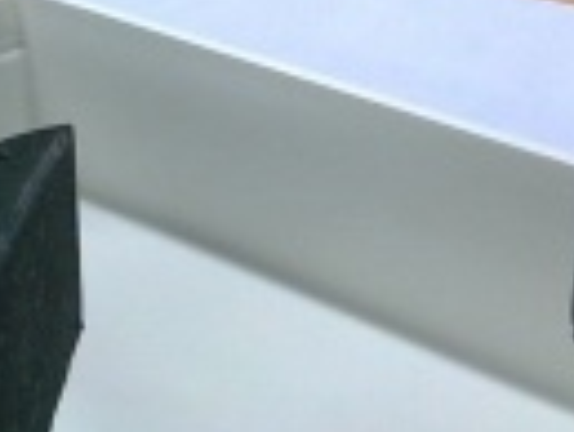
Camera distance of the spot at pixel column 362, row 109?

Approx. 283 mm.

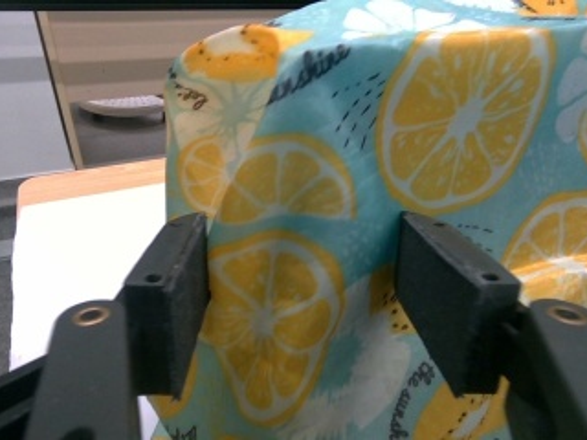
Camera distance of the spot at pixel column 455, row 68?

Approx. 90 mm.

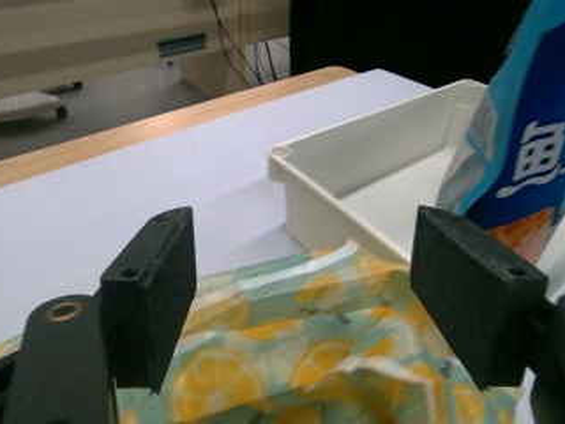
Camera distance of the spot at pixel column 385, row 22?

Approx. 1405 mm.

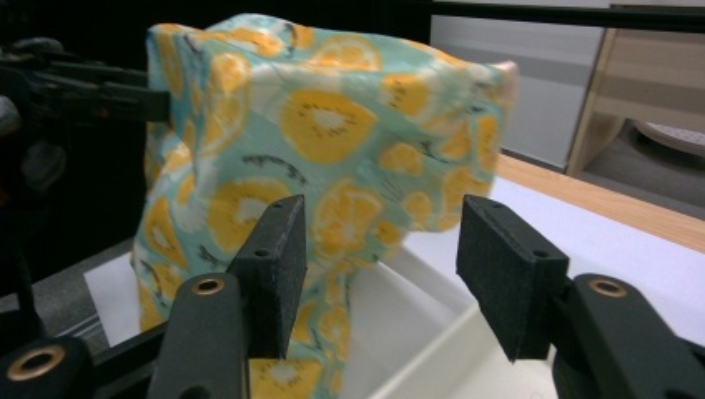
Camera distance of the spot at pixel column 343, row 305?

Approx. 248 mm.

